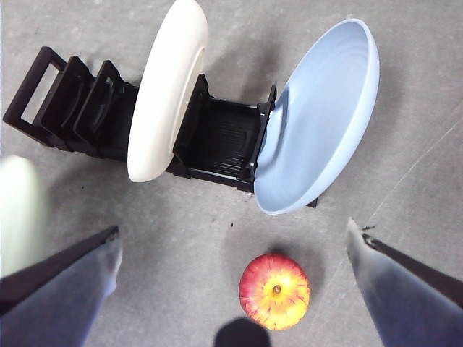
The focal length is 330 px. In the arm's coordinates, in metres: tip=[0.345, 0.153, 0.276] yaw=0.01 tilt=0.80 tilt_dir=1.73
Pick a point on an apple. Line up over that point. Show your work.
Apple: at (274, 290)
Where the gripper would land: (265, 282)
Error right in the picture ≈ 0.008 m
Error up in the picture ≈ -0.007 m
Picture right, in the arm's axes = (cos(yaw), sin(yaw)) = (cos(0.01), sin(0.01)) = (1.000, 0.010)
Picture up, in the arm's axes = (-sin(yaw), cos(yaw)) = (-0.010, 1.000)
Move = error right · picture right + error up · picture up = 0.008 · (1.000, 0.010) + (-0.007) · (-0.010, 1.000) = (0.008, -0.007) m
Goal = tip + move = (0.345, 0.153) + (0.008, -0.007) = (0.353, 0.146) m
Distance to move = √(0.008² + (-0.007)²) = 0.011 m
Lined up to begin with (within 0.02 m)? 0.011 < 0.02, so yes
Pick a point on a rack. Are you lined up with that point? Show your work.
Rack: at (217, 142)
Where the gripper would land: (265, 282)
Error right in the picture ≈ -0.061 m
Error up in the picture ≈ 0.183 m
Picture right, in the arm's axes = (cos(yaw), sin(yaw)) = (cos(0.01), sin(0.01)) = (1.000, 0.010)
Picture up, in the arm's axes = (-sin(yaw), cos(yaw)) = (-0.010, 1.000)
Move = error right · picture right + error up · picture up = -0.061 · (1.000, 0.010) + 0.183 · (-0.010, 1.000) = (-0.063, 0.182) m
Goal = tip + move = (0.345, 0.153) + (-0.063, 0.182) = (0.282, 0.335) m
Distance to move = √((-0.063)² + 0.182²) = 0.193 m
Lined up (within 0.02 m)? 0.193 ≥ 0.02, so no
